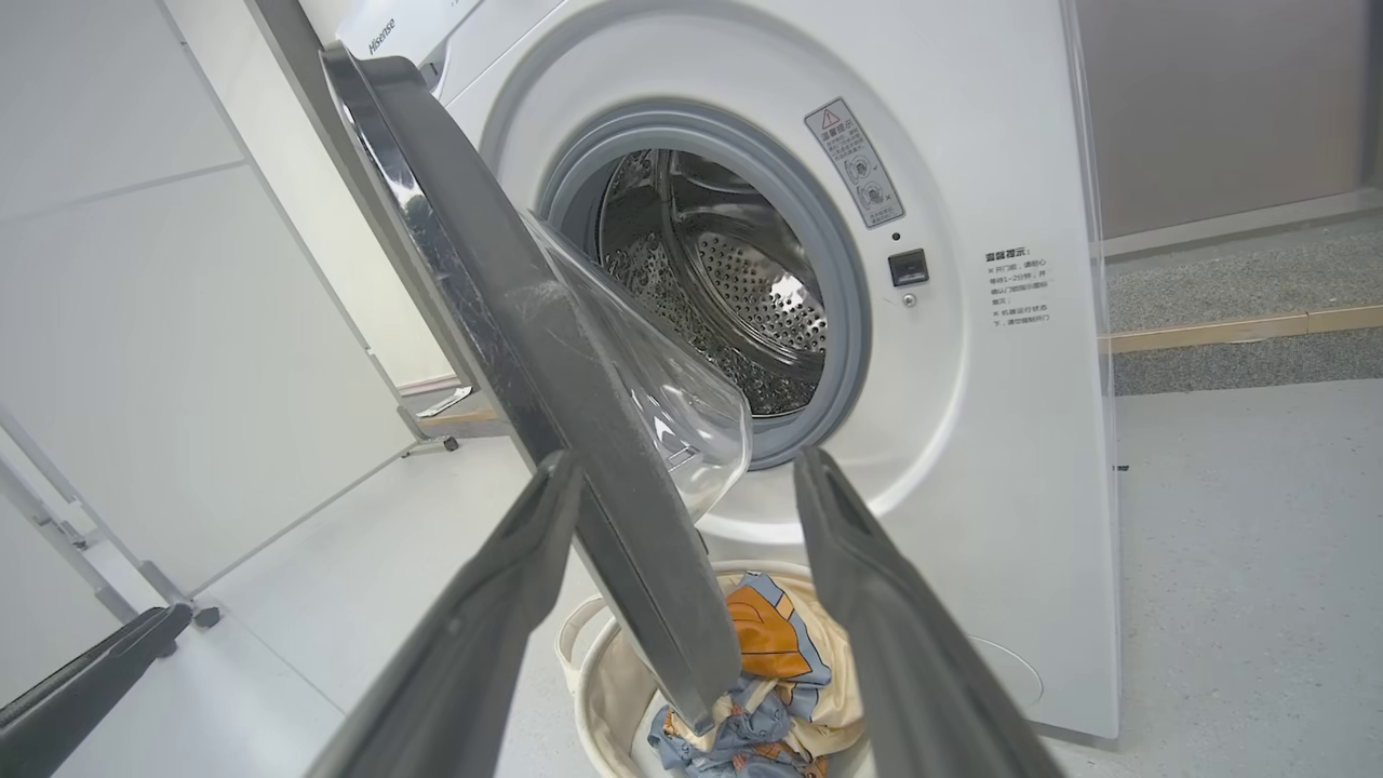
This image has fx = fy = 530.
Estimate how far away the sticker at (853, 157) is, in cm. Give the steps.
True span ≈ 8.5 cm
Edge pixels: (823, 107), (890, 220)
Span in the image = √((890 − 823)² + (220 − 107)²) = 131 px
Distance = focal length × true span / span in the image = 530 × 8.5 / 131 = 34.4 cm
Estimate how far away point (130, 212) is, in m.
1.665
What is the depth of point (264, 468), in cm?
195.0
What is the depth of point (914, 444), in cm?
42.7
